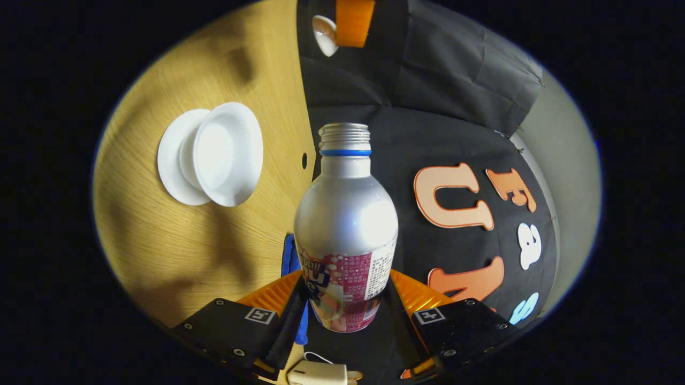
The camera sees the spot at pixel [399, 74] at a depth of 53 centimetres.
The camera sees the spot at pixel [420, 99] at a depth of 63 centimetres.
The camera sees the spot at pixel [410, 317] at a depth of 7 centimetres.
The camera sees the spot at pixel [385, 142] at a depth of 65 centimetres.
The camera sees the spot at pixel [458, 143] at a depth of 65 centimetres.
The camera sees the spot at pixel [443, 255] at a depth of 43 centimetres.
